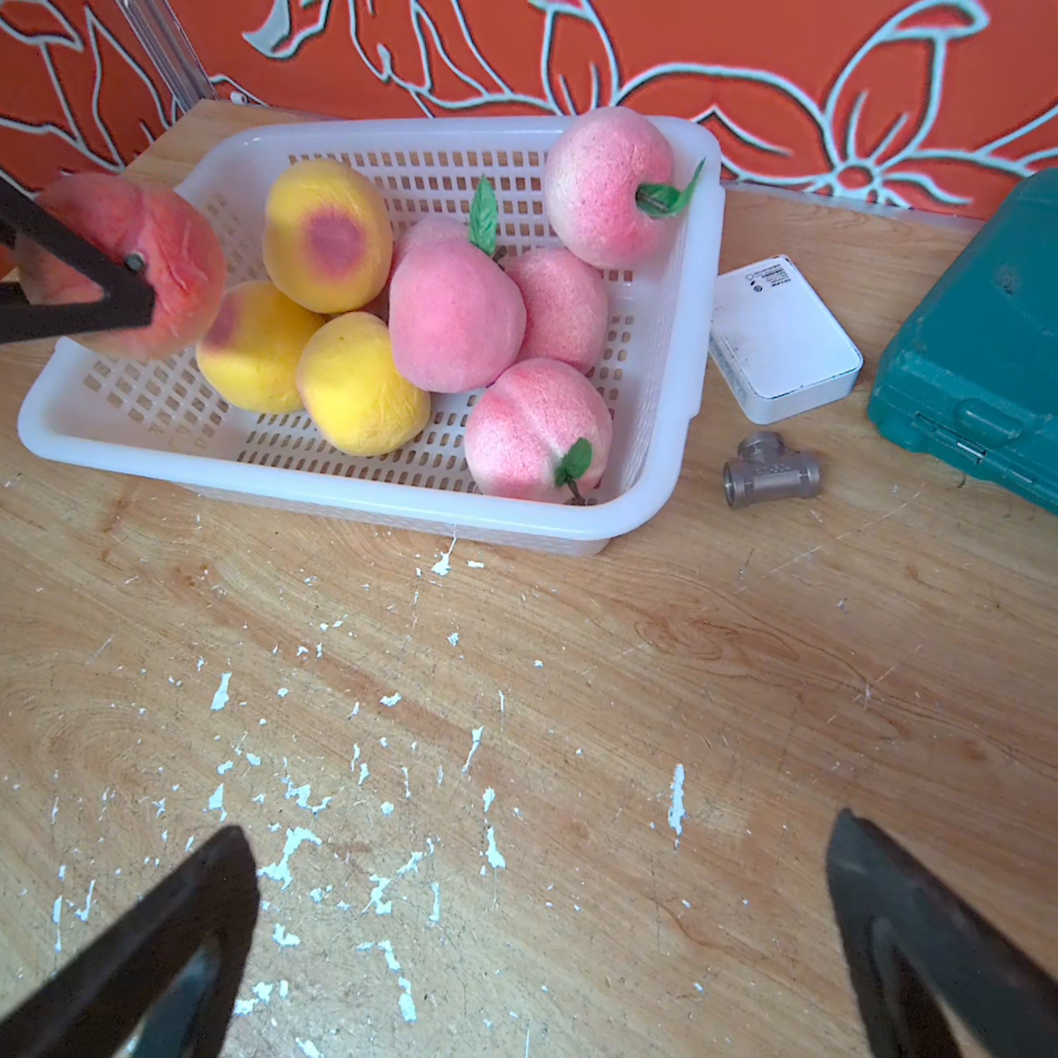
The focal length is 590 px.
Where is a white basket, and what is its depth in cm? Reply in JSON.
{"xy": [130, 416], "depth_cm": 36.2}
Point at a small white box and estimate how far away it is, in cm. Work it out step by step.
Location: (782, 350)
Edge pixels: (735, 270), (816, 407)
Apparent size = √((816 - 735)² + (407 - 270)²) = 159 px
Actual size ≈ 10.6 cm
Depth = focal length × actual size / apparent size = 590 × 10.6 / 159 = 39.3 cm
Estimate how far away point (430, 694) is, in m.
0.32
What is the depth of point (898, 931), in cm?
8.0
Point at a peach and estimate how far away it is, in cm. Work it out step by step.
Location: (540, 406)
Edge pixels: (467, 422), (611, 437)
Apparent size = √((611 - 467)² + (437 - 422)²) = 145 px
Actual size ≈ 7.5 cm
Depth = focal length × actual size / apparent size = 590 × 7.5 / 145 = 30.5 cm
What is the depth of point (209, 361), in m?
0.37
